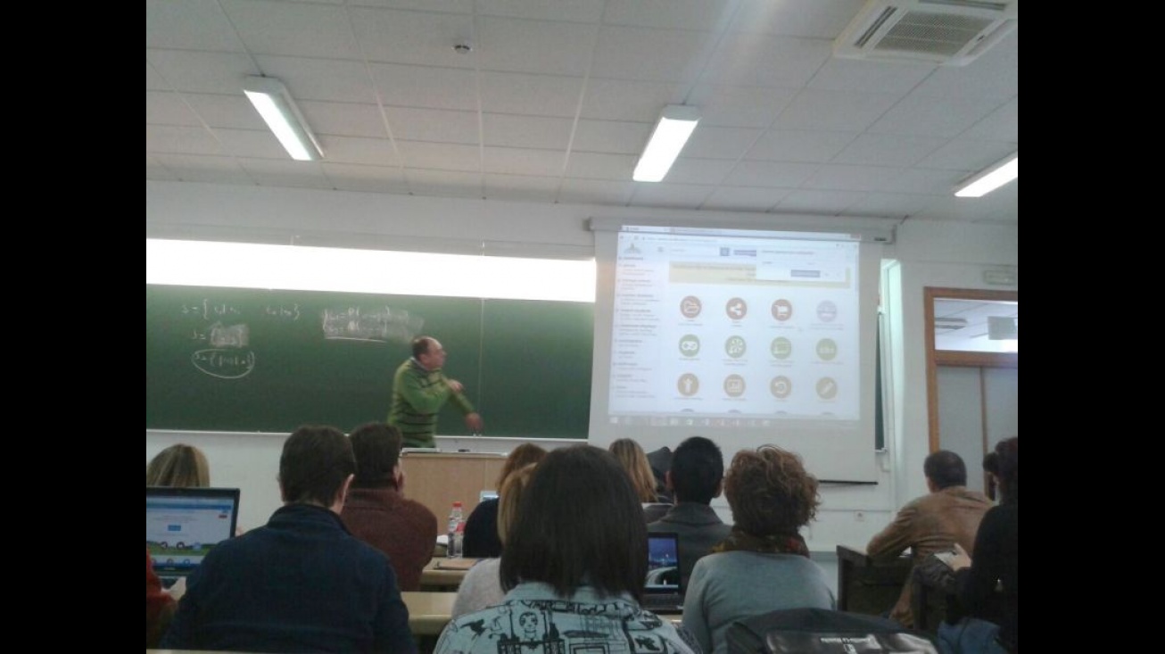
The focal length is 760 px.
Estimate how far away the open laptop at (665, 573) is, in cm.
248.8
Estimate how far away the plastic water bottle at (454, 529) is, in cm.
359.8
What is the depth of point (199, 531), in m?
2.404
